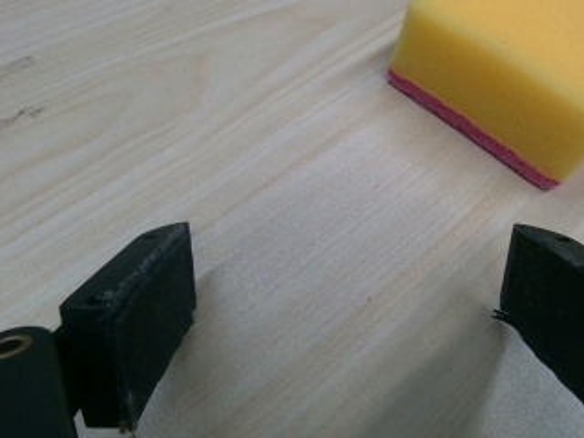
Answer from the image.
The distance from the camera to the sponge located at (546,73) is 10.6 cm.
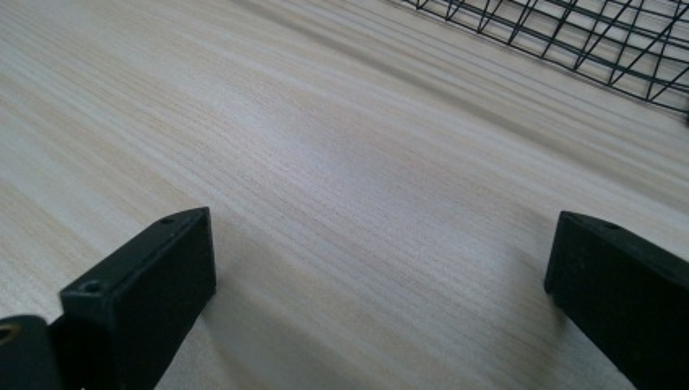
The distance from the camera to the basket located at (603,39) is 14.8 cm.
